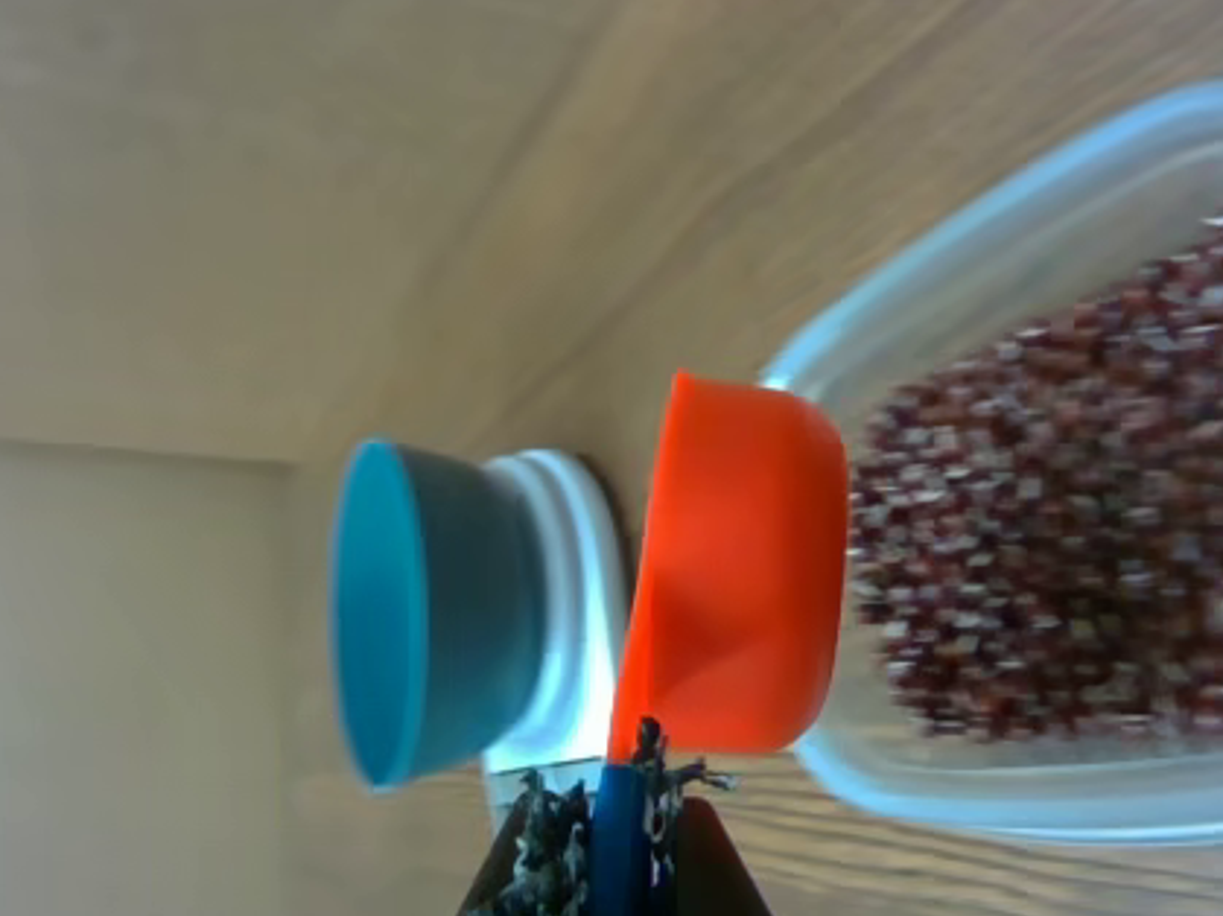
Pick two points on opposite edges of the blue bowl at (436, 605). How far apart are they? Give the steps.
True span: about 13.8 cm
Edges: (437, 456), (437, 768)
Apparent span = 768 - 456 = 312 px
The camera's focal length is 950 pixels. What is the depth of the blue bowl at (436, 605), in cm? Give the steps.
Depth = focal length * true span / apparent span = 950 * 13.8 / 312 = 42.0 cm
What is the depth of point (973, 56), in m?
0.283
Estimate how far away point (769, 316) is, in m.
0.363
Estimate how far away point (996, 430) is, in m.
0.222
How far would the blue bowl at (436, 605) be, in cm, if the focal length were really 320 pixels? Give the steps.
Depth = focal length * true span / apparent span = 320 * 13.8 / 312 = 14.2 cm
